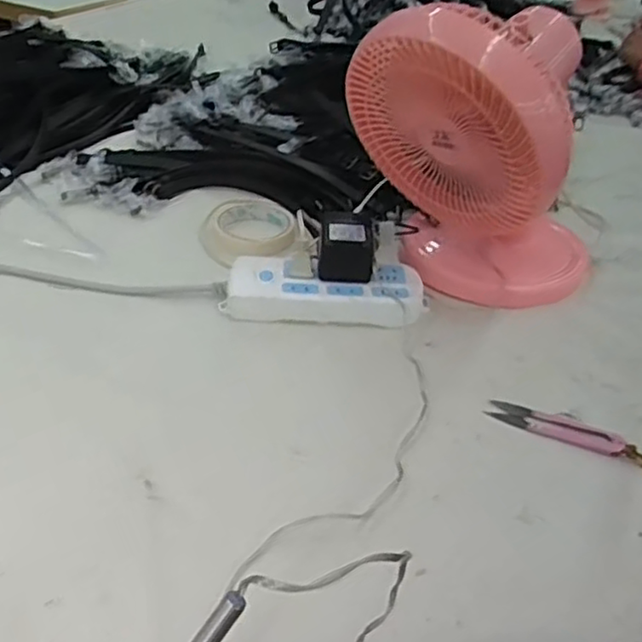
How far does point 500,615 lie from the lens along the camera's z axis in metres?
0.409

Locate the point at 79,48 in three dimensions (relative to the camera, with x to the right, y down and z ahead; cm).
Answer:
(-36.7, -41.5, 102.1)

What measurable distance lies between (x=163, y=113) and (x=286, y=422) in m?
0.613

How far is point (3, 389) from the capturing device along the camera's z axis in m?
0.540

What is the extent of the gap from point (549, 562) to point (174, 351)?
33.7 cm

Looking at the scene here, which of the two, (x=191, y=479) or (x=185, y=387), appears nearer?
(x=191, y=479)

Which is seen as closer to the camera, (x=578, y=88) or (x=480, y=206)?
(x=480, y=206)

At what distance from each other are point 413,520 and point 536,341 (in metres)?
0.226

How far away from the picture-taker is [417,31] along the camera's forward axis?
0.572 m

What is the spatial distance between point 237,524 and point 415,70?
381 millimetres

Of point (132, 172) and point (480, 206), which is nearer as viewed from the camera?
point (480, 206)

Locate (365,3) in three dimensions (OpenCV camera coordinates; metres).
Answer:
(0.092, -0.652, 1.385)

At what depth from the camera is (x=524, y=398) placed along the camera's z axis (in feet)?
1.839

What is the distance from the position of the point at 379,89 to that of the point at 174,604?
1.489 feet

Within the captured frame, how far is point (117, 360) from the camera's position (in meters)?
0.576

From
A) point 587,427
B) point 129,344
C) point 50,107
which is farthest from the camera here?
point 50,107

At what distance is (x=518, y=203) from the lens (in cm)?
59.4

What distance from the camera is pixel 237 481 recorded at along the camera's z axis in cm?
48.0

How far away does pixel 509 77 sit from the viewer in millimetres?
561

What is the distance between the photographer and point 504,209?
0.614 meters

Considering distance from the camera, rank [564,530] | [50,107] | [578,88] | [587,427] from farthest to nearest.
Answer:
[578,88] > [50,107] > [587,427] > [564,530]

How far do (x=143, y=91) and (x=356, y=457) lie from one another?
2.437 feet

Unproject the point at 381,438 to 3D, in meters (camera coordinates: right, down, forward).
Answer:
(0.046, 0.090, 0.522)
